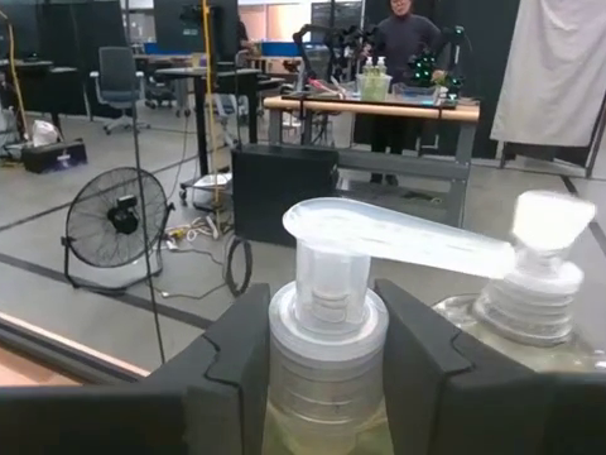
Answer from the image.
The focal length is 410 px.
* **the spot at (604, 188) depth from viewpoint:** 375 centimeters.
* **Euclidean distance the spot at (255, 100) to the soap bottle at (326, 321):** 294 centimeters.
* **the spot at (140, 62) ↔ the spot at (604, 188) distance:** 552 centimeters.
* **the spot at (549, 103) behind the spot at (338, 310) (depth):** 407 centimeters.
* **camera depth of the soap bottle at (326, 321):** 9 centimeters.
